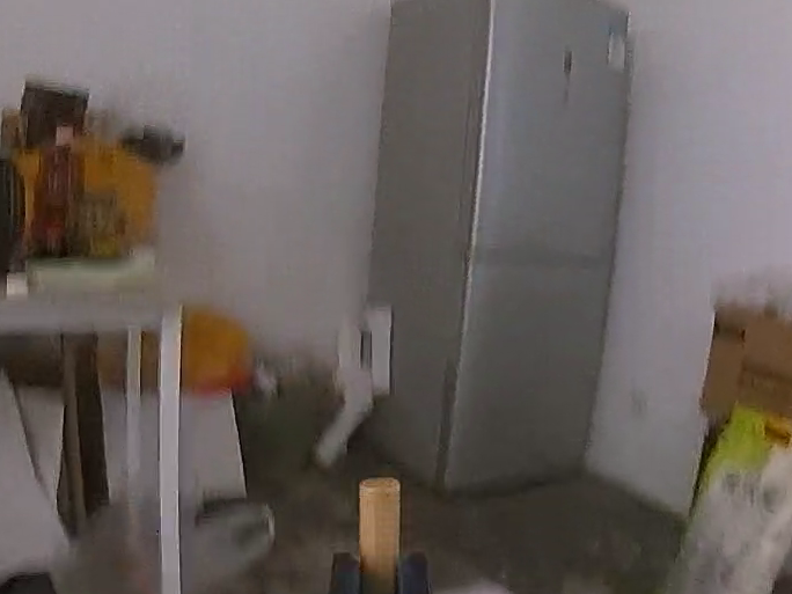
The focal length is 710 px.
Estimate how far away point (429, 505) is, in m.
2.087
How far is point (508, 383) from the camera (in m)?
2.137
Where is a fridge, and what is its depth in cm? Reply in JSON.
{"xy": [500, 221], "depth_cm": 196.5}
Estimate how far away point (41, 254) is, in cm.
125.0
